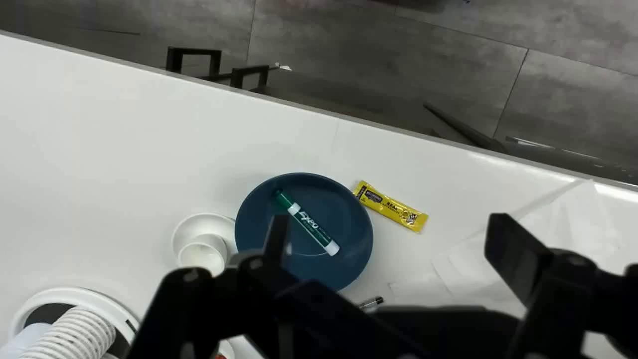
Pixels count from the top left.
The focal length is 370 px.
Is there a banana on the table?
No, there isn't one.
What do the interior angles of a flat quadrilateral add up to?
They add up to 360 degrees.
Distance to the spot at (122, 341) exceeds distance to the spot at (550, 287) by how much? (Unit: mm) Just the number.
510
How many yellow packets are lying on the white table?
One
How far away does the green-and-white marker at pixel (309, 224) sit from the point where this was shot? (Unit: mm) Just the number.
511
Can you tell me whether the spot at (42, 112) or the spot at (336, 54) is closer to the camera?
spot at (42, 112)
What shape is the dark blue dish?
The dark blue dish is round.
